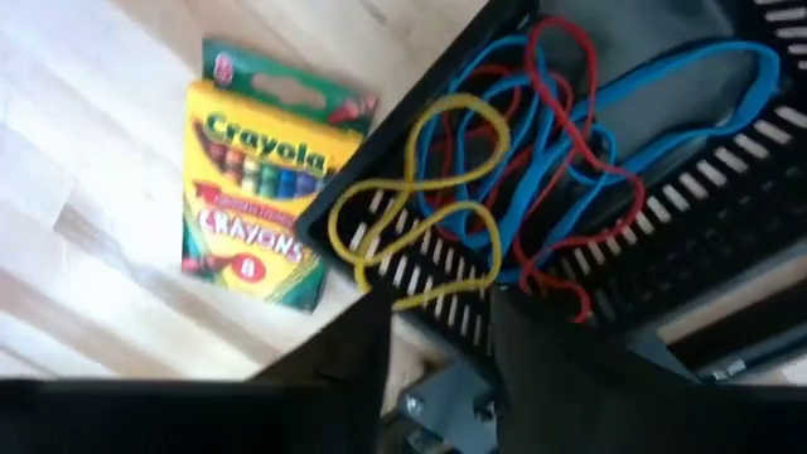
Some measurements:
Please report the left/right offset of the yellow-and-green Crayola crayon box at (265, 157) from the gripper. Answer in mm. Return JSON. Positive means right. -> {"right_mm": -68}
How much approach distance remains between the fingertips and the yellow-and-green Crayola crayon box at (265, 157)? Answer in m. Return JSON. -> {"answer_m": 0.073}
